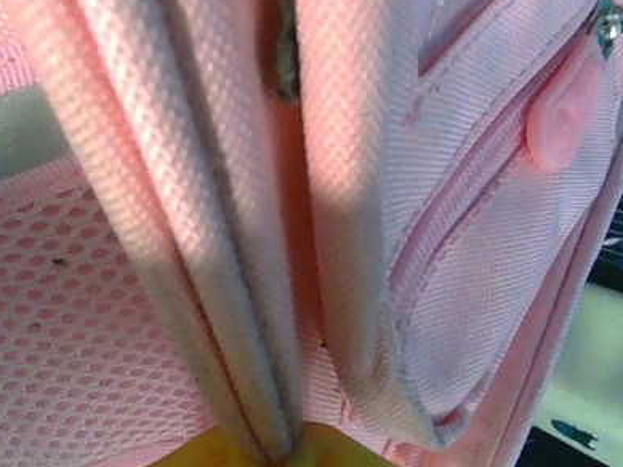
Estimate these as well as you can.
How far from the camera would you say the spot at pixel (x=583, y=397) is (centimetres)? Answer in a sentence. In this image, the depth of the spot at pixel (x=583, y=397) is roughly 53.5 cm.
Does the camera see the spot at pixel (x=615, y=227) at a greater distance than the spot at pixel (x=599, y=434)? yes
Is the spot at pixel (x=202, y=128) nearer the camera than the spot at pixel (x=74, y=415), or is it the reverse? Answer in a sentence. Of the spot at pixel (x=202, y=128) and the spot at pixel (x=74, y=415), nearest the camera position is the spot at pixel (x=202, y=128).
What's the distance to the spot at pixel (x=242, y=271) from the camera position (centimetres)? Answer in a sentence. The spot at pixel (x=242, y=271) has a depth from the camera of 7.2 cm.
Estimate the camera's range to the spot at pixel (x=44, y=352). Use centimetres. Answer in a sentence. From where the picture was taken, the spot at pixel (x=44, y=352) is about 8.5 cm away.
